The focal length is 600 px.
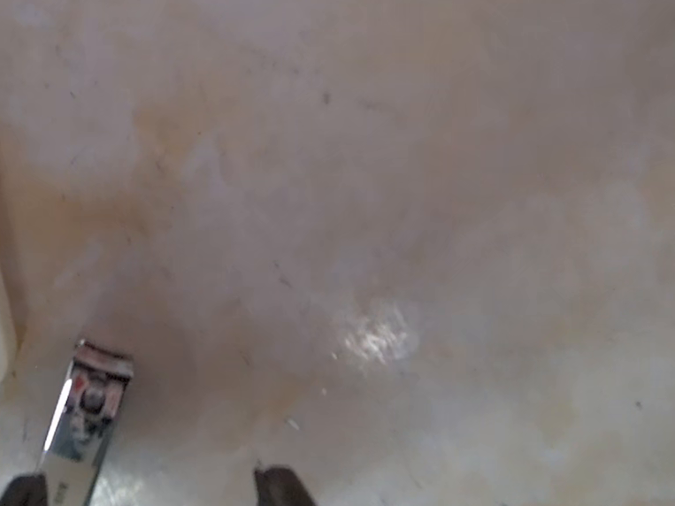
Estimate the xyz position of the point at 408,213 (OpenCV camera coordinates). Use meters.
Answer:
(0.013, -0.008, 0.135)

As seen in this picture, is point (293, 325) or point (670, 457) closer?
point (293, 325)

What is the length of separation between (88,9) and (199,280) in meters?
0.057

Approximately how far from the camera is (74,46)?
108mm

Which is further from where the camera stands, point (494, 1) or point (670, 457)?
point (670, 457)

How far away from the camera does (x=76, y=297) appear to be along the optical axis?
0.115 metres

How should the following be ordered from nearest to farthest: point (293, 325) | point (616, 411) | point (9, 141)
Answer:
point (9, 141), point (293, 325), point (616, 411)

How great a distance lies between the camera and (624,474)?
0.158m

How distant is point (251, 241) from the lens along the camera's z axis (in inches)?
4.94

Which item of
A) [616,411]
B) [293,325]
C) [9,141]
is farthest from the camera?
[616,411]

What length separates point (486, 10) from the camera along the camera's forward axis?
0.441 feet

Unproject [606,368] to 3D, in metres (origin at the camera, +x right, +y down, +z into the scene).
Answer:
(0.052, 0.021, 0.154)

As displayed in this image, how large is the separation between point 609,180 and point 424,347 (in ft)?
0.164

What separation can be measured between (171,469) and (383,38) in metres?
0.095

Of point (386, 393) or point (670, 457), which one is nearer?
point (386, 393)

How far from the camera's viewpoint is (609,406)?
0.509 ft

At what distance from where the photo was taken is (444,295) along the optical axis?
140mm

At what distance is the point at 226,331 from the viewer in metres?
0.126

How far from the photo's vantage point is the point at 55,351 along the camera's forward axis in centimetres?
11.5

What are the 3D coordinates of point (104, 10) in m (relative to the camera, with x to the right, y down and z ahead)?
(-0.045, -0.046, 0.109)

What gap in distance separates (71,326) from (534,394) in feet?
0.325

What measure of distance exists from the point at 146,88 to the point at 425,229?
0.064 meters
